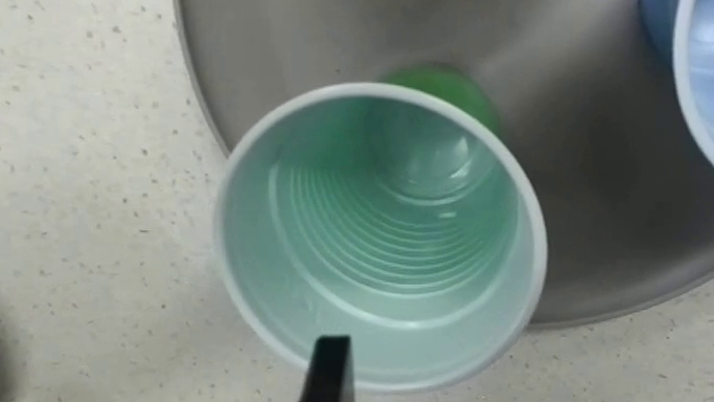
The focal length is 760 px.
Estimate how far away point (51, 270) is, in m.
0.364
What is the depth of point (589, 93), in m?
0.298
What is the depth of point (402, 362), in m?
0.233
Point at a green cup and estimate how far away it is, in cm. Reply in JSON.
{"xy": [387, 232], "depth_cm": 29.4}
